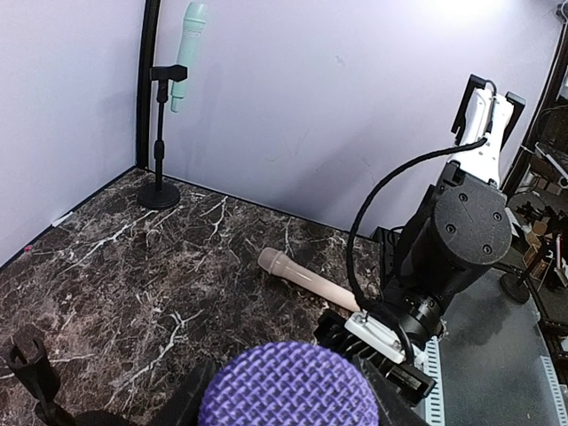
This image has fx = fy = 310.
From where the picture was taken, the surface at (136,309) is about 44.9 cm away.
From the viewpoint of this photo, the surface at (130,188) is 72.4 cm away.
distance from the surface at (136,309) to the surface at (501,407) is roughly 68.5 cm
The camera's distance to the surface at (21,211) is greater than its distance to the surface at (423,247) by 28.6 cm.
